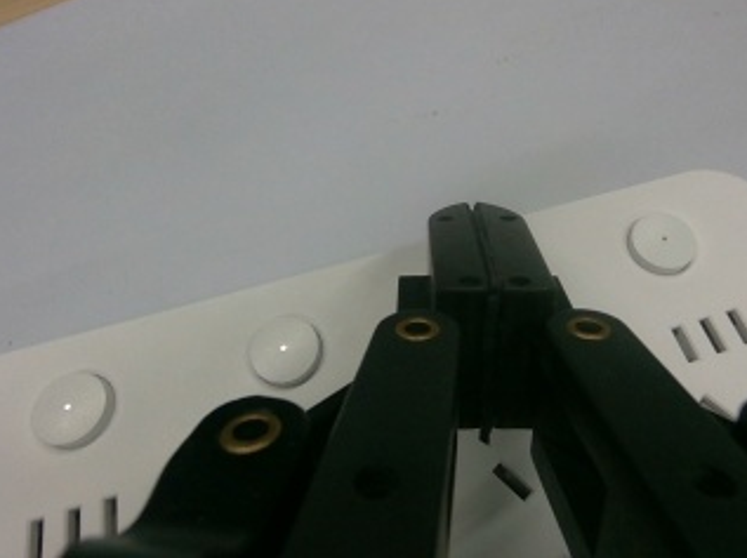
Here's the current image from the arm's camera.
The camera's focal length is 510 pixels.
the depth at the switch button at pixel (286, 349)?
The distance from the camera to the switch button at pixel (286, 349) is 10.2 centimetres.
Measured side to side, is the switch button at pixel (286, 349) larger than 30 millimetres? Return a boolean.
false
